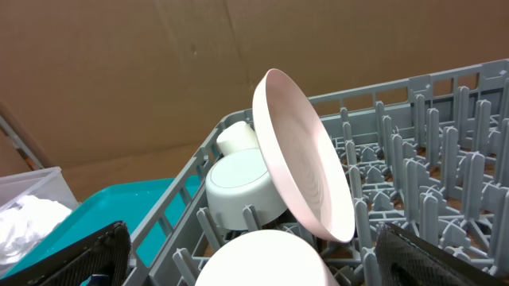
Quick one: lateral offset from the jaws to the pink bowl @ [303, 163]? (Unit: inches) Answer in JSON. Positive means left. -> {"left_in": -2}
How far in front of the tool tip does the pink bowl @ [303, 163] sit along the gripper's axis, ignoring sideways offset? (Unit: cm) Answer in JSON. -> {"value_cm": 18}
